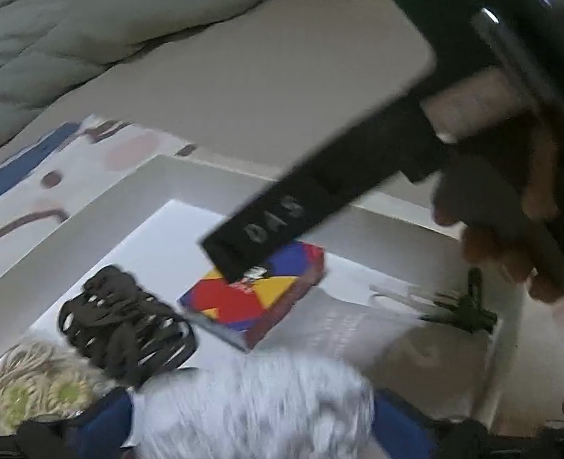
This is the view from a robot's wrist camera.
- Which is nearer to the camera, would you say: pixel (145, 311) or pixel (445, 113)?
- Pixel (445, 113).
- between pixel (41, 41) and pixel (94, 419) which is further from camera
- Pixel (41, 41).
- Of the two, pixel (16, 134) and pixel (455, 128), which one is farther back?
- Pixel (16, 134).
- Tell me how far into the scene pixel (447, 334) sits, measured from the camera. Use cm.
- ~26.3cm.
- Could you tell me how far apart pixel (145, 311) and pixel (445, 113) really are in cm?
- ~21.4cm.
